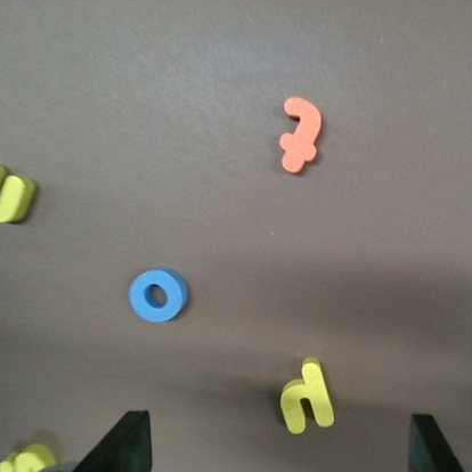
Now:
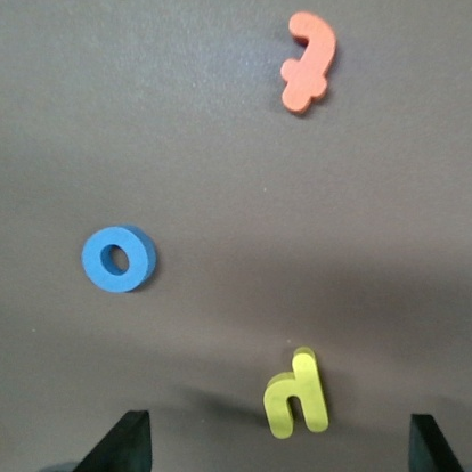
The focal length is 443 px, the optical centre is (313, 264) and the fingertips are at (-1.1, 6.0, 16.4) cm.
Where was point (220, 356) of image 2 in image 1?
[243, 366]
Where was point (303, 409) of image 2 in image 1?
[313, 408]
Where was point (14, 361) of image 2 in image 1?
[75, 382]
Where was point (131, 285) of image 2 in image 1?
[169, 316]
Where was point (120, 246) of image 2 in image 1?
[159, 285]
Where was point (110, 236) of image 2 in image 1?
[151, 277]
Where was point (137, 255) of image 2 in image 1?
[173, 292]
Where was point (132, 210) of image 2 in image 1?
[167, 255]
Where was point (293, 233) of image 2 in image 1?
[297, 265]
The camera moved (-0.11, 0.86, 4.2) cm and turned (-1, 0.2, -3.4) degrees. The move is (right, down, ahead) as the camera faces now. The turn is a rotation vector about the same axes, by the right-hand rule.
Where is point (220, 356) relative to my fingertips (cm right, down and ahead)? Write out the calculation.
Match in image 1: (243, 366)
Lens distortion: small
With the camera's turn undone = (243, 366) rotated by (1, -0.2, 3.4) degrees = (236, 354)
Parallax in x = 236 - 220 = 16 px
Pixels from centre = 236 - 313 = -77 px
Depth = (focal length · move right - pixels from centre · move ahead) / parallax = (443 · (-0.11) - (-77) · 4.2) / 16 = (-48.73 - (-323.4)) / 16 = 274.67 / 16 = 17.2 cm
Right of the camera = (x - centre x) · depth / focal length = (220 - 313) · 17.2 / 443 = -3.6 cm
Down from the camera = (y - centre y) · depth / focal length = (356 - 264) · 17.2 / 443 = 3.6 cm
From the fingertips = (right, down, depth) - fingertips = (-3.6, 3.6, 17.2) - (-1.1, 6.0, 16.4) = (-2.5, -2.4, 0.8) cm
Is that point where the fingertips would close? no
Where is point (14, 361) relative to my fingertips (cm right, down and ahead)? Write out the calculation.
Match in image 1: (75, 382)
Lens distortion: small
With the camera's turn undone = (75, 382) rotated by (1, -0.2, 3.4) degrees = (68, 360)
Parallax in x = 68 - 14 = 54 px
Pixels from centre = 68 - 313 = -245 px
Depth = (focal length · move right - pixels from centre · move ahead) / parallax = (443 · (-0.11) - (-245) · 4.2) / 54 = (-48.73 - (-1029)) / 54 = 980.27 / 54 = 18.2 cm
Right of the camera ≈ -12.4 cm
Down from the camera ≈ 4.1 cm
From the fingertips = (right, down, depth) - fingertips = (-12.4, 4.1, 18.2) - (-1.1, 6.0, 16.4) = (-11.3, -1.9, 1.8) cm
Is that point where the fingertips would close? no
